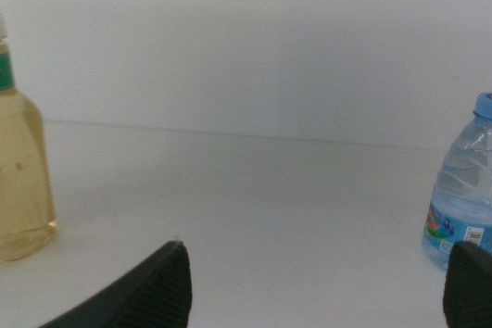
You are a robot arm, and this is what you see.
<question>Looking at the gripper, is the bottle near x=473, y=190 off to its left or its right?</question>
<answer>right</answer>
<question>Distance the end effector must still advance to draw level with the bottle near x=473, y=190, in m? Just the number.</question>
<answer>0.228</answer>
